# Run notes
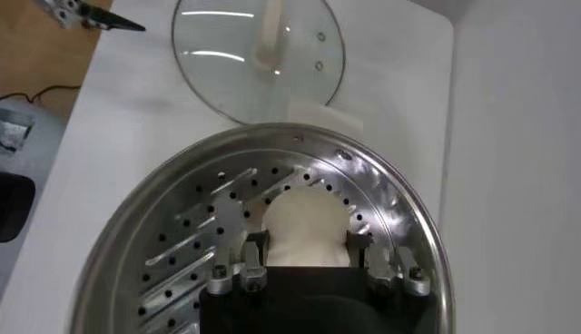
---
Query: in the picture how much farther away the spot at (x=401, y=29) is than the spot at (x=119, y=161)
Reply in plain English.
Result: Around 16 cm, I think.
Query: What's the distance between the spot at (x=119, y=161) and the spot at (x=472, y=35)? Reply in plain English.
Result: Around 64 cm.
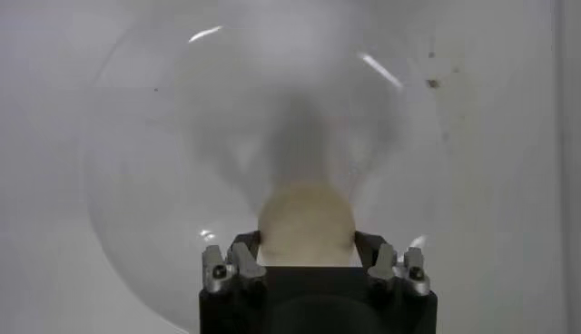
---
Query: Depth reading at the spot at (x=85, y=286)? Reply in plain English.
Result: It's 26 cm away.
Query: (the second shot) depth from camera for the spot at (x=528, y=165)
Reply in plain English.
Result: Roughly 32 cm from the viewpoint.
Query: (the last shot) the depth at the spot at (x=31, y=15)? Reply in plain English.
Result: Around 25 cm.
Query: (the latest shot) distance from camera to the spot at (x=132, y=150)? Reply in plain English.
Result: The spot at (x=132, y=150) sits about 25 cm away.
